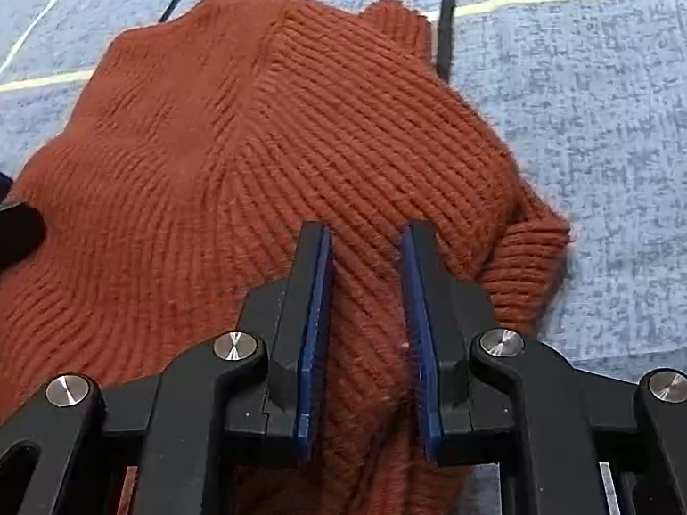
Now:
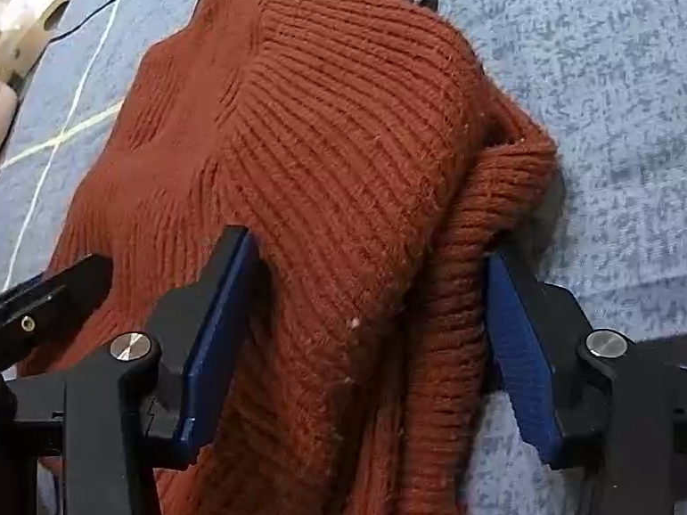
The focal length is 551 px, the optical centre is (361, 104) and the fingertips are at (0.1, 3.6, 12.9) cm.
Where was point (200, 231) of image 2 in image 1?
[202, 236]
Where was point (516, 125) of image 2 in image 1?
[532, 206]
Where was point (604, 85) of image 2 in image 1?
[607, 185]
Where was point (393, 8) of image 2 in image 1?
[421, 72]
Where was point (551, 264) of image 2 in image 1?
[548, 328]
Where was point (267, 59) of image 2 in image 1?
[276, 81]
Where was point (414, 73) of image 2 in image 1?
[446, 141]
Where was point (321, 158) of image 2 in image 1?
[345, 196]
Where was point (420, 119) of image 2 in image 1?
[453, 186]
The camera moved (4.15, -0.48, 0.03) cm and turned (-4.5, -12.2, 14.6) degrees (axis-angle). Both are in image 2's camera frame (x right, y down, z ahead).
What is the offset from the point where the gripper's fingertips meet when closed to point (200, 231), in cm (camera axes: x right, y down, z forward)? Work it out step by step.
Same point in image 1: (202, 236)
Lens distortion: small
Without the rotation = (202, 236) rotated by (4.5, 12.2, -14.6) degrees = (355, 207)
Parallax in x = 355 - 200 = 155 px
Pixels from centre = 355 - 361 = -6 px
Depth = (focal length × move right - pixels from centre × move ahead) / parallax = (551 × 4.15 - (-6) × 0.03) / 155 = (2286.65 - (-0.18)) / 155 = 2286.83 / 155 = 14.8 cm
Right of the camera ≈ -4.5 cm
Down from the camera ≈ 3.6 cm
Offset = (right, down, depth) - fingertips = (-4.5, 3.6, 14.8) - (0.1, 3.6, 12.9) = (-4.6, 0.0, 1.9) cm
Between the fingers? no
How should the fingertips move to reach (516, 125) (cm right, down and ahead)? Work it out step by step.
Same point in image 1: (532, 206)
Lens distortion: small
Without the rotation = (532, 206) rotated by (4.5, 12.2, -14.6) degrees = (686, 104)
Parallax in x = 686 - 516 = 170 px
Pixels from centre = 686 - 361 = 325 px
Depth = (focal length × move right - pixels from centre × move ahead) / parallax = (551 × 4.15 - 325 × 0.03) / 170 = (2286.65 - 9.75) / 170 = 2276.9 / 170 = 13.4 cm
Right of the camera = (x - centre x) × depth / focal length = (516 - 361) × 13.4 / 551 = 3.8 cm
Down from the camera = (y - centre y) × depth / focal length = (125 - 104) × 13.4 / 551 = 0.5 cm
Offset = (right, down, depth) - fingertips = (3.8, 0.5, 13.4) - (0.1, 3.6, 12.9) = (3.7, -3.1, 0.5) cm
Between the fingers? no
